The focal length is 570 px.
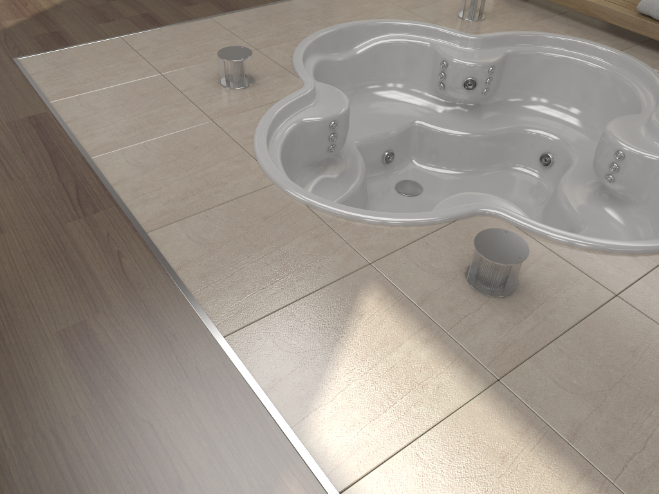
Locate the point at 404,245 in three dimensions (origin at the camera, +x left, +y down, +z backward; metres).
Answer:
(-0.23, 0.00, -1.76)

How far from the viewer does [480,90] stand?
9.82 ft

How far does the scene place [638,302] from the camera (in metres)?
1.61

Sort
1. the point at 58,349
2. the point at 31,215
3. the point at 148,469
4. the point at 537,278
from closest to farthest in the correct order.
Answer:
the point at 148,469, the point at 58,349, the point at 537,278, the point at 31,215

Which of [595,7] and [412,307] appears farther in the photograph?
[595,7]

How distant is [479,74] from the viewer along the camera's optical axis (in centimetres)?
292

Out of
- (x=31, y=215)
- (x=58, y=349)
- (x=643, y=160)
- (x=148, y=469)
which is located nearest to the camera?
(x=148, y=469)

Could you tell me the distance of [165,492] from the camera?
3.85 feet

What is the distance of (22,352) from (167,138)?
1.02 meters

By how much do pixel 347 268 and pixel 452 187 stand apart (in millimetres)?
1582

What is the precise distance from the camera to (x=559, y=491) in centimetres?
120

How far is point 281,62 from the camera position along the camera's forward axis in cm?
270

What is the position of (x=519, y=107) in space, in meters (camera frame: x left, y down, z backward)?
(-1.06, -0.78, -3.19)

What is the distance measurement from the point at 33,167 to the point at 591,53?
8.78ft

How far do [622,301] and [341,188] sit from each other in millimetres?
1349

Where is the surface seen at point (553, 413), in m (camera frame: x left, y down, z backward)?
(-0.53, 0.39, -1.34)

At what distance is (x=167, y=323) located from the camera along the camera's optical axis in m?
1.50

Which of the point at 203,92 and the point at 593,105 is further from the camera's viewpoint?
the point at 593,105

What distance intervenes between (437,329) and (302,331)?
361mm

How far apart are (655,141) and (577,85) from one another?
0.81m

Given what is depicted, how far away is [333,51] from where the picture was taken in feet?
10.0

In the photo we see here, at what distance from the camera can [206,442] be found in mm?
1257

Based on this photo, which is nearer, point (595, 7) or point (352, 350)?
point (352, 350)
